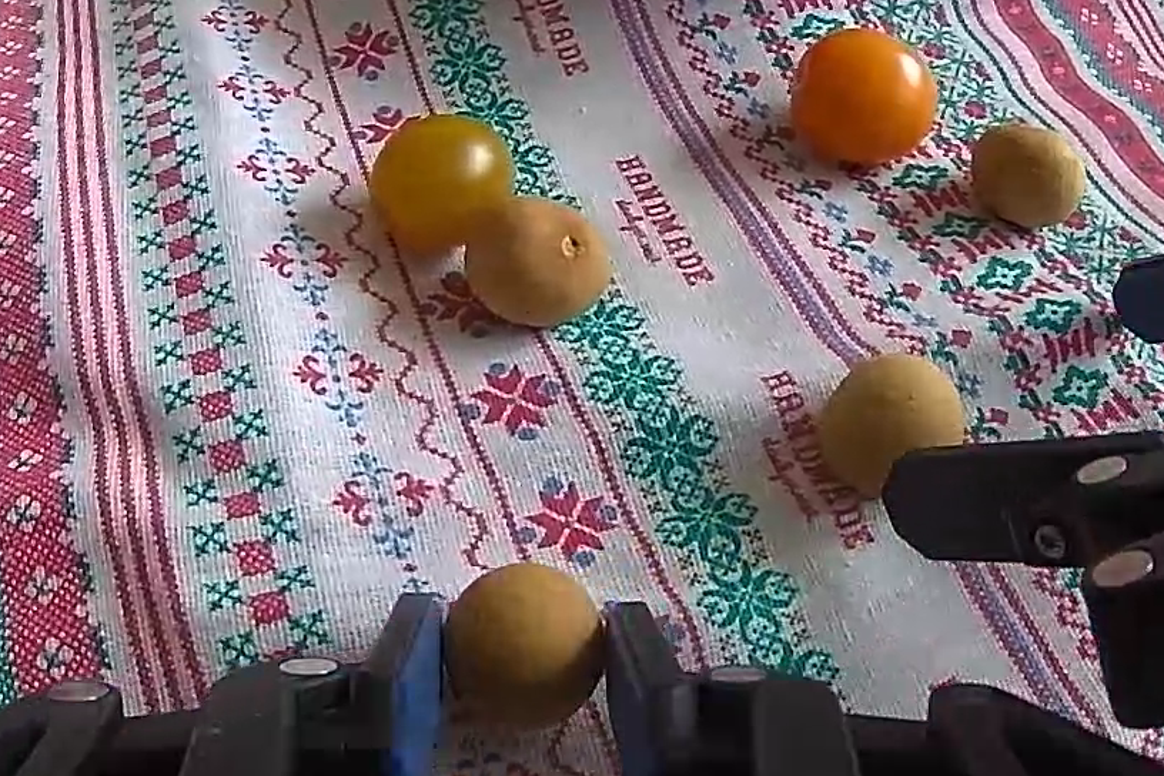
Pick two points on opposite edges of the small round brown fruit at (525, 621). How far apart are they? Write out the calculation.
Actual span ≈ 2.3 cm
Opposite edges: (525, 562), (525, 726)
Span in the image = 726 - 562 = 164 px
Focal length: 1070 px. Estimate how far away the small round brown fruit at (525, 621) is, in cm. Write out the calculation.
Depth = focal length × actual span / span in the image = 1070 × 2.3 / 164 = 15.0 cm
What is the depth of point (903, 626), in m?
0.18
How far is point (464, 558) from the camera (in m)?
0.19
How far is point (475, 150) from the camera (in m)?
0.22
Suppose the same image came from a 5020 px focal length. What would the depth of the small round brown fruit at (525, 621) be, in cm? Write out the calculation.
Depth = focal length × actual span / span in the image = 5020 × 2.3 / 164 = 70.4 cm
